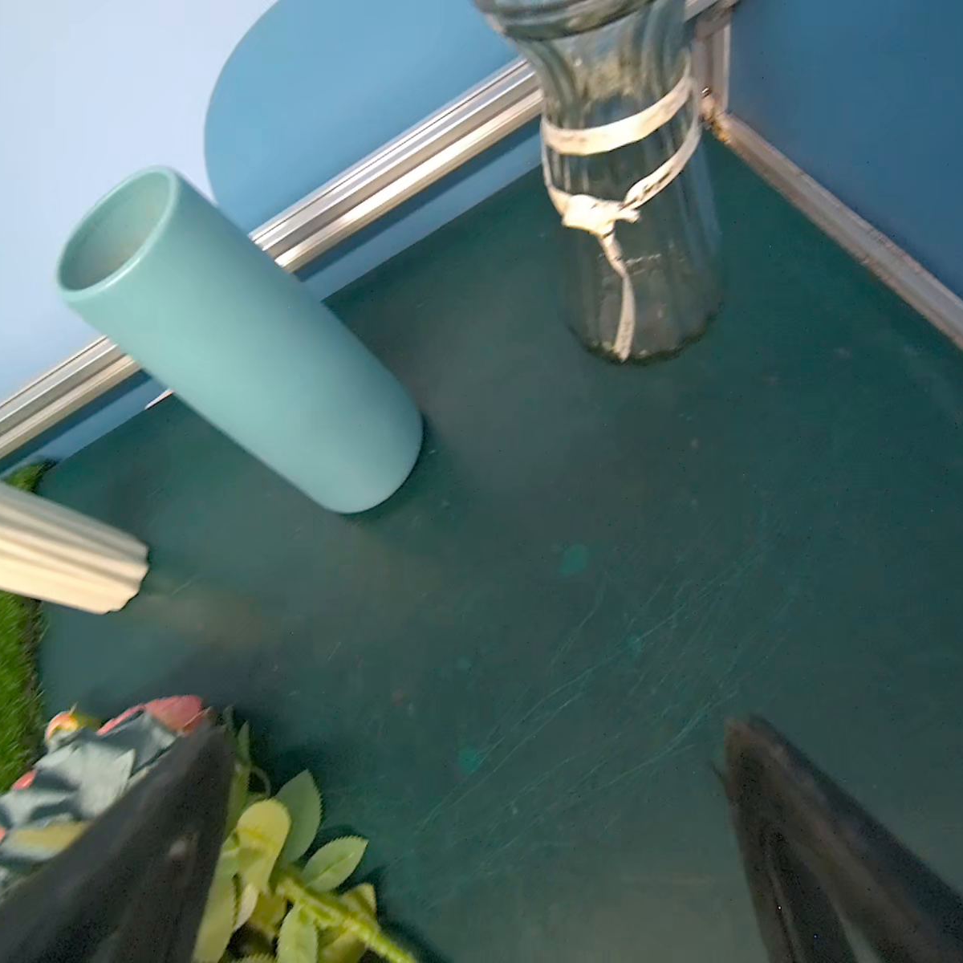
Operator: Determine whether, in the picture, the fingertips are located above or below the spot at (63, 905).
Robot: Above
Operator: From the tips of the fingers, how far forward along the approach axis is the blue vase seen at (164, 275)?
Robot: Around 17.5 cm
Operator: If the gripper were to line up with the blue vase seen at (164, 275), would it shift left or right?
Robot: Left
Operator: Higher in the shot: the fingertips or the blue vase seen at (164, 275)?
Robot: The blue vase seen at (164, 275)
